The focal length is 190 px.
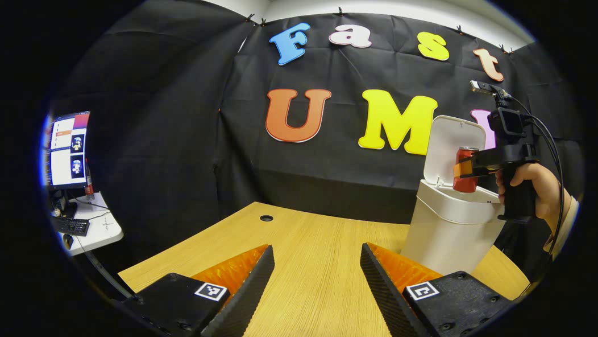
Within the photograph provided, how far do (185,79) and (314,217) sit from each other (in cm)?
89.1

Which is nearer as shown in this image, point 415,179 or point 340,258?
point 340,258

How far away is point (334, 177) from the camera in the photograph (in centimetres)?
71.8

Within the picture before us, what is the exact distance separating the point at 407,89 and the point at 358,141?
0.36 metres

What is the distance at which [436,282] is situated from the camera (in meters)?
0.06

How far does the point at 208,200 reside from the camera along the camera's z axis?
2.731ft

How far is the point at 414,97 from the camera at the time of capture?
0.61m

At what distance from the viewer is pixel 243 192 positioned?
0.83 m

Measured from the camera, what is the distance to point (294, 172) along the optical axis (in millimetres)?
759

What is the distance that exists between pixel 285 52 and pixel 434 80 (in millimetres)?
733

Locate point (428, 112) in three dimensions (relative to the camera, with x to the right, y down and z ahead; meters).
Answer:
(0.544, -0.279, 0.599)

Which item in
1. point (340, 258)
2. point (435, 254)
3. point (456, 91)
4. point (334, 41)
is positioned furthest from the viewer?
point (334, 41)

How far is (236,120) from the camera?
799mm

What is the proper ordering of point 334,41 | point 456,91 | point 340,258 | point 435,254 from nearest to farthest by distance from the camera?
point 435,254, point 340,258, point 456,91, point 334,41

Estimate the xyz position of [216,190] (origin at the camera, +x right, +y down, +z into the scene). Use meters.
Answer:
(-0.427, 0.123, 0.868)

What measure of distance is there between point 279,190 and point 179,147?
50.3 centimetres

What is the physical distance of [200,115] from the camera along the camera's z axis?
2.387 ft

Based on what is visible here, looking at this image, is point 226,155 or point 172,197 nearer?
point 172,197

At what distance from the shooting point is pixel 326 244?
1.659ft

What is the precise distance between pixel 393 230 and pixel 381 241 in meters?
0.12

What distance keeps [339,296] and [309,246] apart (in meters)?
0.22

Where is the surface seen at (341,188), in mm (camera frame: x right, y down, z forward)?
(169, 92, 712)
